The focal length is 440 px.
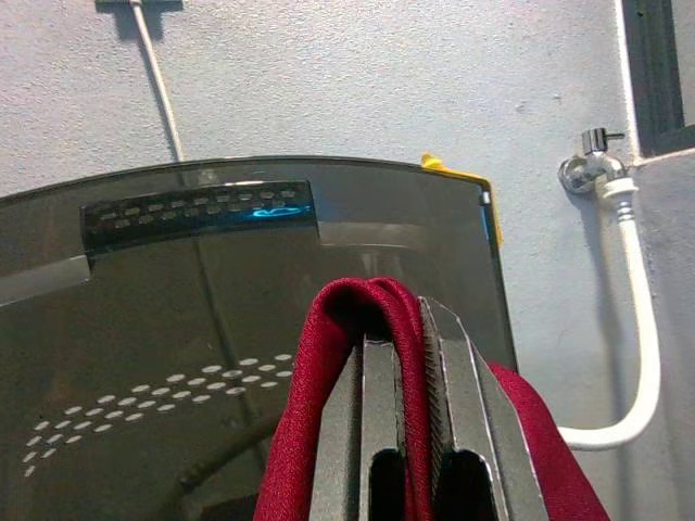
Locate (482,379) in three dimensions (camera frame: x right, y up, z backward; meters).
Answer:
(0.023, -0.021, -0.077)

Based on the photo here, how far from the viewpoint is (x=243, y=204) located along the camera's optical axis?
304mm

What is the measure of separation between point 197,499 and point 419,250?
0.813 ft

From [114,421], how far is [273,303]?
0.131m

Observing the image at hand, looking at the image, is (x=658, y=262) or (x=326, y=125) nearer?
(x=326, y=125)

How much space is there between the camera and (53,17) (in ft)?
1.436

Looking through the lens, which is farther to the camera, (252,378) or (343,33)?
(343,33)

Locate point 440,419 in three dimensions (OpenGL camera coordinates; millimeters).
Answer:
(14, -25, -70)

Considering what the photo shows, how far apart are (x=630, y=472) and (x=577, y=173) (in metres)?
0.429

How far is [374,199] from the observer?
331mm

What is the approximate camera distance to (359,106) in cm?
52.7

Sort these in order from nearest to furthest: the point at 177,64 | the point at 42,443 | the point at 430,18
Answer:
1. the point at 42,443
2. the point at 177,64
3. the point at 430,18

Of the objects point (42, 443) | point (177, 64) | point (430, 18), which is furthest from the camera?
point (430, 18)

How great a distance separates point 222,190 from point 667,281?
60.2cm

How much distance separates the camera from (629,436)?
0.406 m

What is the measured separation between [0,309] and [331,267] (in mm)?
215

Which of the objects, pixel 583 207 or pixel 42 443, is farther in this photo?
pixel 583 207

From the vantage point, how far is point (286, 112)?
1.647 ft

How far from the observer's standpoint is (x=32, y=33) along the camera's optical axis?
0.433 metres

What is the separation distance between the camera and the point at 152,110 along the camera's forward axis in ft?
1.514

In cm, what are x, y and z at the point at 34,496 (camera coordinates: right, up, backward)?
(-20.4, -15.3, -28.5)

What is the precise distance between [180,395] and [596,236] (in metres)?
0.565

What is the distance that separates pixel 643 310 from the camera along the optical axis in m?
0.485
